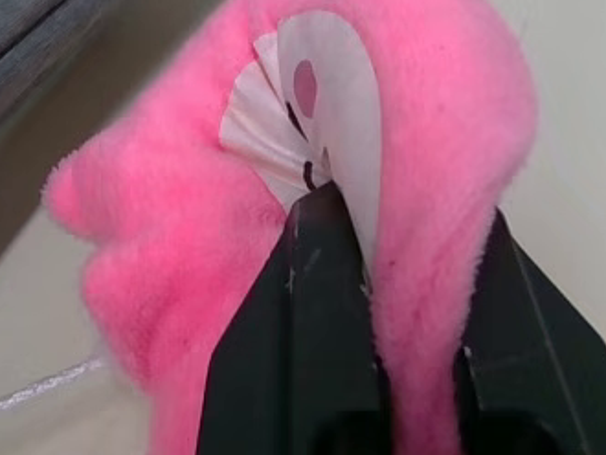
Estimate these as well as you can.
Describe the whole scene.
Black gripper jaws hold a soft, bright pink plush item, folding its whitish printed face inward. Behind it is a plain pale surface, with a grayish, wood-like edge in the upper left corner. A thin, light-colored strip or line is visible at the lower left.
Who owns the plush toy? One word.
Unknown
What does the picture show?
A fuzzy pink plush toy with a pale printed face is pinched between the black jaws of a gripper.
How far is the spot at pixel (221, 41) to the pink plush toy @ (434, 112)?
0.058 m
Depth of the spot at pixel (221, 41) from the viewer?
0.115 m
